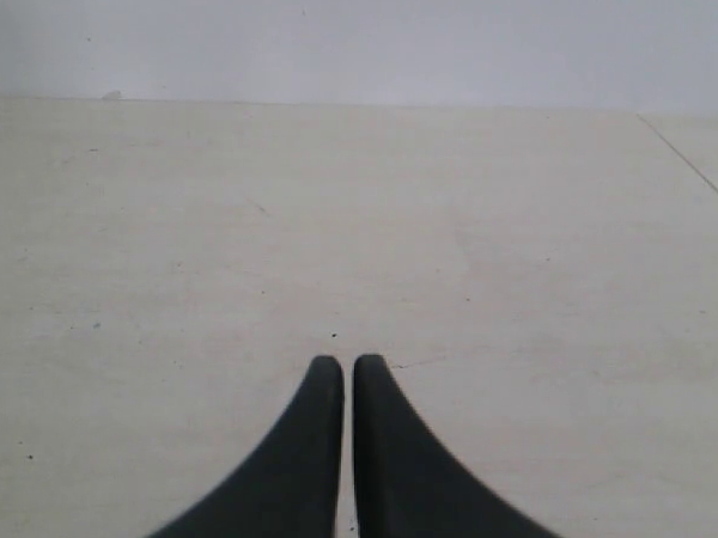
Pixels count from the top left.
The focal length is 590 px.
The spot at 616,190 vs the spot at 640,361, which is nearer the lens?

The spot at 640,361.

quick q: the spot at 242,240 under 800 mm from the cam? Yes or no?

Yes.

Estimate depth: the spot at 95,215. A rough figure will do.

469 mm.

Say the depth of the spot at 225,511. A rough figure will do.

67 mm.

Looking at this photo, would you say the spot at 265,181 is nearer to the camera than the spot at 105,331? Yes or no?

No.

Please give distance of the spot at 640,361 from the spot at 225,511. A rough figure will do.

357 mm.

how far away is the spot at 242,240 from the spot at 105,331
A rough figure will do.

122 mm.

